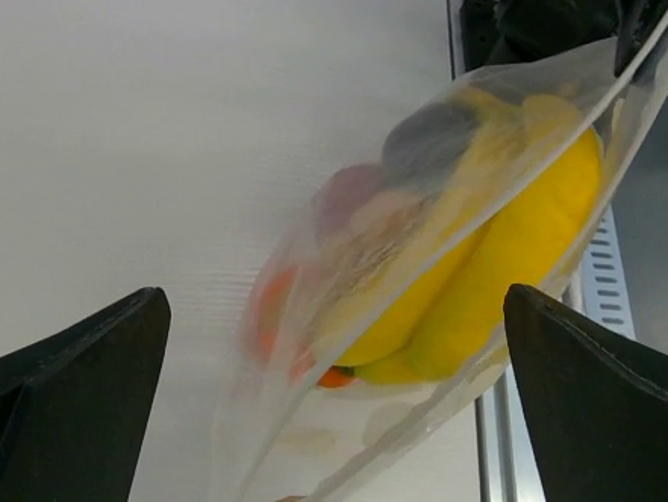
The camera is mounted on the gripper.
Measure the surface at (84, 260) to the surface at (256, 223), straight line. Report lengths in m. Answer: 0.119
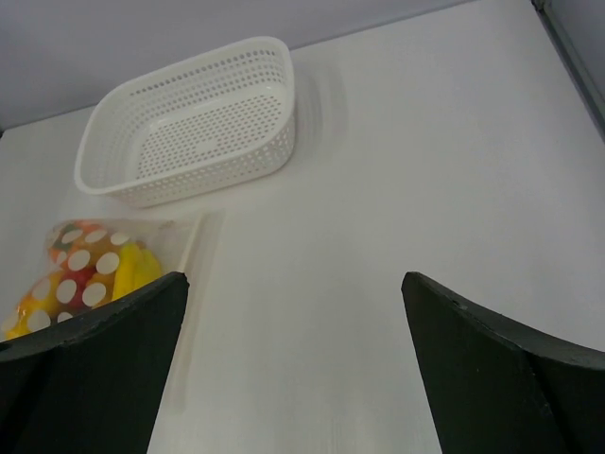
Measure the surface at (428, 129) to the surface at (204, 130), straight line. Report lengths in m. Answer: 0.368
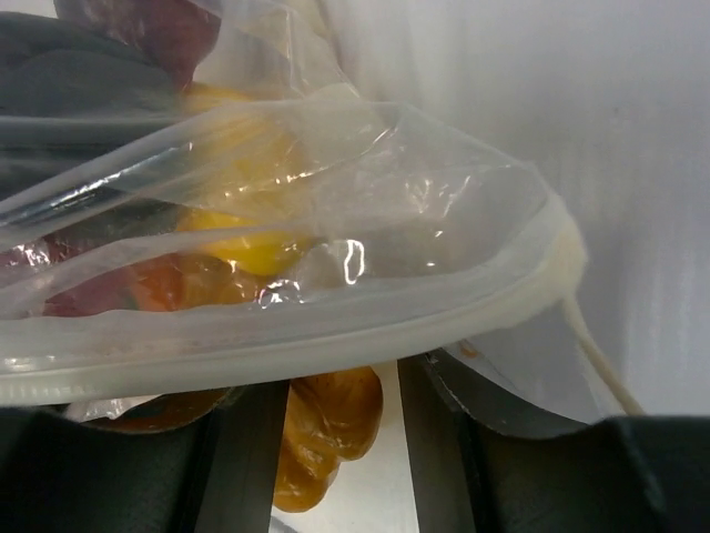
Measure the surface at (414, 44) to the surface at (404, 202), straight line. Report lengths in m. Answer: 0.049
